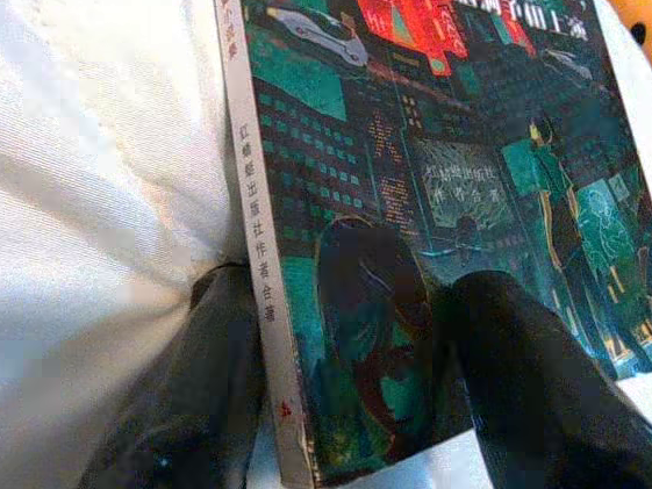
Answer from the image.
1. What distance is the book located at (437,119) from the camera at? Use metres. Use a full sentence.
Along the camera's viewing axis, the book located at (437,119) is 0.119 m out.
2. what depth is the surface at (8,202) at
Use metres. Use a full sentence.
Relative to the camera, the surface at (8,202) sits at a depth of 0.071 m.
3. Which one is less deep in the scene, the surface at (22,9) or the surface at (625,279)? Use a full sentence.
Of the surface at (22,9) and the surface at (625,279), nearest the camera position is the surface at (22,9).
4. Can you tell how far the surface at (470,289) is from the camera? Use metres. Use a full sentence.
The surface at (470,289) lies at roughly 0.095 m from the camera.
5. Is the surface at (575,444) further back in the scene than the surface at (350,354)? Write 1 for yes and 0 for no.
0
